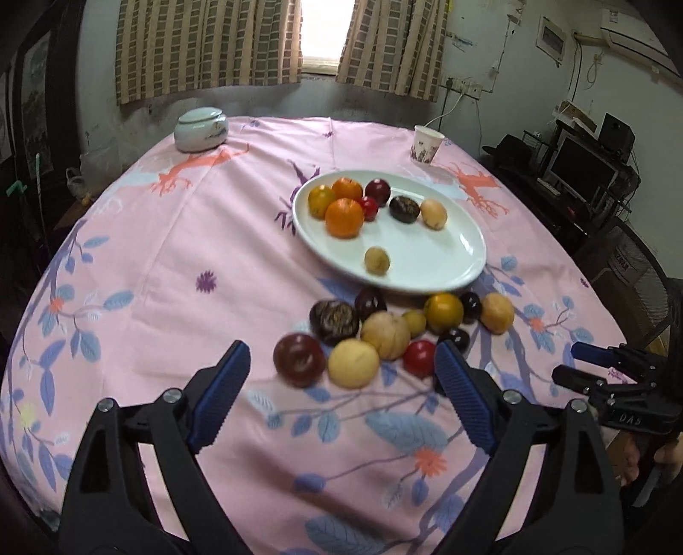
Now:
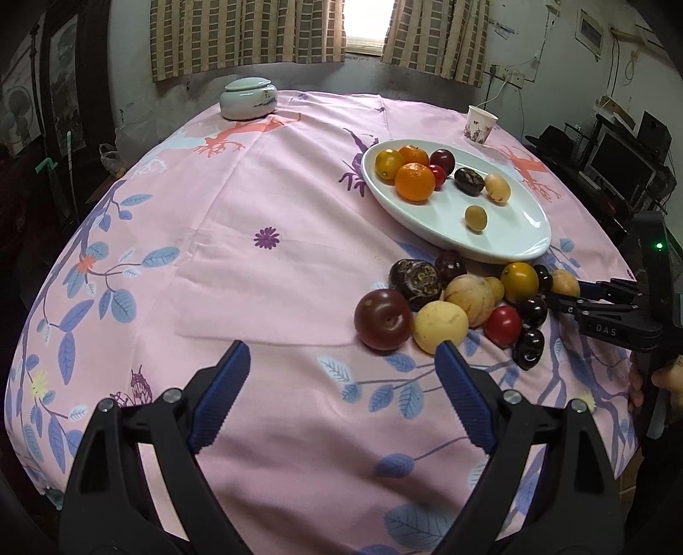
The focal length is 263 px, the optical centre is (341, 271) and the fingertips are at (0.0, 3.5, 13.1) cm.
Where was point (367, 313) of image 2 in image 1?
[282, 355]
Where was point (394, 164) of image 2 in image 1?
[325, 201]
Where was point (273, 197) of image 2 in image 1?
[214, 240]
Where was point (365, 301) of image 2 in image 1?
[280, 345]
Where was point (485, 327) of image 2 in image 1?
[404, 359]
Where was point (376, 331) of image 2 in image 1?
[290, 370]
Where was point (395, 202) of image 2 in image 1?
[322, 241]
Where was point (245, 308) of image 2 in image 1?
[188, 349]
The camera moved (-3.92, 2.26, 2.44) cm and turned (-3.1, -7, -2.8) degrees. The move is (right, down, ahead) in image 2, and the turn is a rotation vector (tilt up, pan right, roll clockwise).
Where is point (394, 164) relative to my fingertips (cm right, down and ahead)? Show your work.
In image 1: (325, 201)
Lens distortion: too large to triangulate
Estimated depth ≈ 28.7 cm
Right of the camera ≈ 6.3 cm
Down from the camera ≈ -12.6 cm
From the fingertips = (right, down, depth) - fingertips = (6.3, -12.6, 28.7) - (0.0, 3.5, 13.1) = (6.3, -16.1, 15.6) cm
Between the fingers? no
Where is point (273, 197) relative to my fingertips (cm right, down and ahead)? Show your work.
In image 1: (214, 240)
Lens distortion: small
With the camera's turn undone = (214, 240) rotated by (3.1, 7, 2.8) degrees = (253, 222)
Shift in y = 222 - 197 = 25 px
Pixels from centre = 222 - 271 = -49 px
Depth = (focal length · move down - pixels from centre · move ahead) / shift = (263 · 2.26 - (-49) · 2.44) / 25 = (594.38 - (-119.56)) / 25 = 713.94 / 25 = 28.6 cm
Right of the camera ≈ -7.8 cm
Down from the camera ≈ -8.4 cm
From the fingertips = (right, down, depth) - fingertips = (-7.8, -8.4, 28.6) - (0.0, 3.5, 13.1) = (-7.8, -11.9, 15.5) cm
Between the fingers? no
